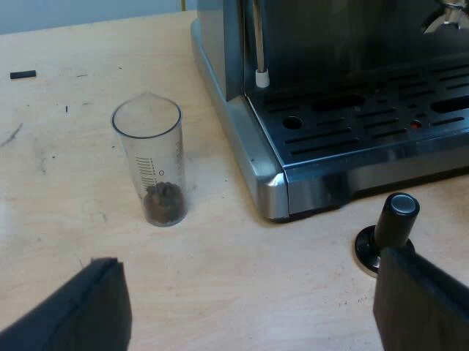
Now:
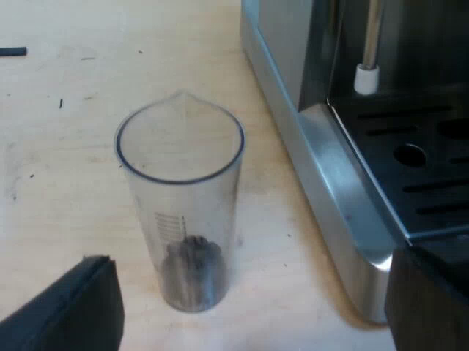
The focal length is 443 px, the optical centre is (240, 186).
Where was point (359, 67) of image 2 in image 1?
[256, 71]
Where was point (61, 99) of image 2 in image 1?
[66, 105]
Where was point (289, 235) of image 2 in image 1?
[226, 181]
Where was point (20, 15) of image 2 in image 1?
[26, 46]
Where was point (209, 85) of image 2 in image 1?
[171, 89]
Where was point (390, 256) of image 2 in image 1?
[274, 178]
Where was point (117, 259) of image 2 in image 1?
[116, 201]
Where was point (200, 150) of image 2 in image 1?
[160, 124]
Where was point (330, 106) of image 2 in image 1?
[246, 96]
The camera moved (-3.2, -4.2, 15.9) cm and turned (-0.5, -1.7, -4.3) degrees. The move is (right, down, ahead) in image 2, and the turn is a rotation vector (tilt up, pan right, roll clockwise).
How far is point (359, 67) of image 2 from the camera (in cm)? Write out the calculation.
Match in image 1: (256, 71)
Lens distortion: small
Corrected for the turn = (256, 71) rotated by (0.5, 1.7, 4.3) degrees = (278, 69)
Disparity in x = 278 - 359 = -81 px
Pixels from centre = 278 - 240 = 38 px
Depth = (focal length * move right - pixels from centre * move ahead) / disparity = (443 * (-3.2) - 38 * 15.9) / (-81) = (-1417.6 - 604.2) / (-81) = -2021.8 / (-81) = 25.0 cm
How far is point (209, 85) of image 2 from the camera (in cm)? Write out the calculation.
Match in image 1: (171, 89)
Lens distortion: small
Corrected for the turn = (171, 89) rotated by (0.5, 1.7, 4.3) degrees = (192, 81)
Disparity in x = 192 - 209 = -17 px
Pixels from centre = 192 - 240 = -48 px
Depth = (focal length * move right - pixels from centre * move ahead) / disparity = (443 * (-3.2) - (-48) * 15.9) / (-17) = (-1417.6 - (-763.2)) / (-17) = -654.4 / (-17) = 38.5 cm
